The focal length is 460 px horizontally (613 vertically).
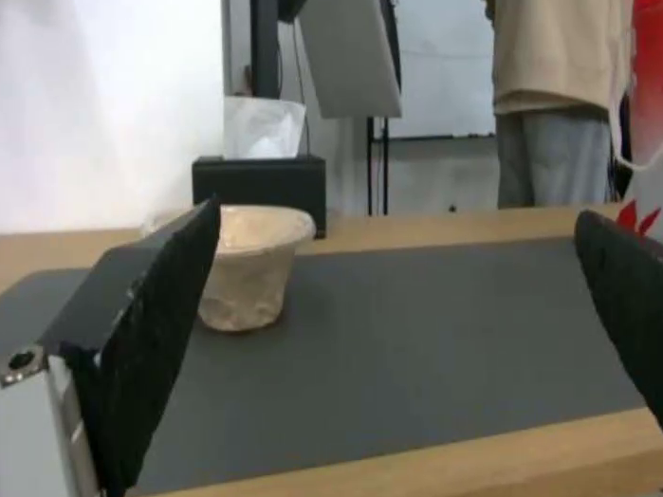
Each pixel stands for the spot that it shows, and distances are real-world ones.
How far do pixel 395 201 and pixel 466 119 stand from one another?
1.912 feet

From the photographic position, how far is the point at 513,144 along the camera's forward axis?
4.214 ft

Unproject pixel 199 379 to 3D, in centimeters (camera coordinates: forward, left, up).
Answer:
(34.9, 9.8, -7.3)

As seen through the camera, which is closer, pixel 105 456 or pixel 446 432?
pixel 105 456

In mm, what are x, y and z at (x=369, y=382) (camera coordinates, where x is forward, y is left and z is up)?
(340, -28, -74)

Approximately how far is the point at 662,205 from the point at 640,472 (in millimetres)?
349

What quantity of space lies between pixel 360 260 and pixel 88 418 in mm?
526

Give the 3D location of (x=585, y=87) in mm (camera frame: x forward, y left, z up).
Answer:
(1060, -612, 291)

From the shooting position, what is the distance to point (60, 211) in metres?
0.79

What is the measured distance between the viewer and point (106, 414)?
0.08 meters

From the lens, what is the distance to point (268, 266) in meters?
0.38

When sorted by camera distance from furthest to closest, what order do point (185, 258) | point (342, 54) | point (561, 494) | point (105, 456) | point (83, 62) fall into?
point (342, 54) → point (83, 62) → point (561, 494) → point (185, 258) → point (105, 456)

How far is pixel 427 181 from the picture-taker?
2941mm

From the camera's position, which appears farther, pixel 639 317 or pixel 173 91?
pixel 173 91

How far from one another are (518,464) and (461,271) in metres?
0.30

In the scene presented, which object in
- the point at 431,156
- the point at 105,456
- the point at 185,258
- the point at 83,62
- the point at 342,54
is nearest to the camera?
the point at 105,456

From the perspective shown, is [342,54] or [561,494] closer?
[561,494]

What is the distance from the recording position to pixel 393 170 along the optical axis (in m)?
2.90

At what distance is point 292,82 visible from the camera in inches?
105.88

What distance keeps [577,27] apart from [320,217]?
0.80m

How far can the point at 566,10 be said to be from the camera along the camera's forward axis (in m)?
1.06

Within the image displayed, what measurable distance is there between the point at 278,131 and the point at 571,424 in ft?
1.78

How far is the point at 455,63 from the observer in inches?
106.95
